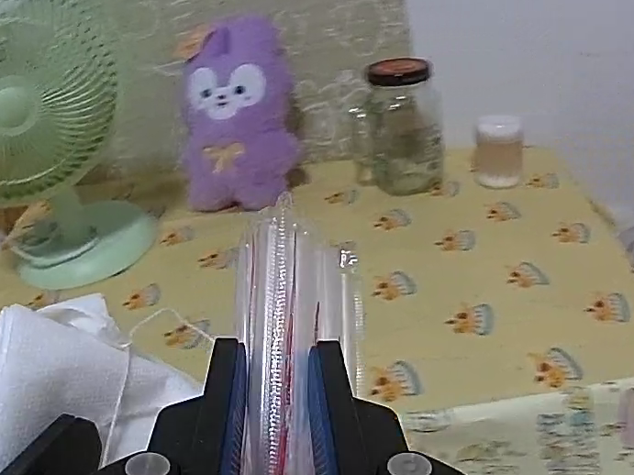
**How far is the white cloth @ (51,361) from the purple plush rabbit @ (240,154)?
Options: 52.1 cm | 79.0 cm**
52.1 cm

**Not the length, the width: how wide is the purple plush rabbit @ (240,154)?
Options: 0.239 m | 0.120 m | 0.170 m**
0.120 m

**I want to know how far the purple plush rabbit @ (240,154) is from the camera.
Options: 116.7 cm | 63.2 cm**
63.2 cm

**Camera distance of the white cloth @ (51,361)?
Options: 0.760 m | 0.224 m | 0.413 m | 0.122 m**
0.122 m

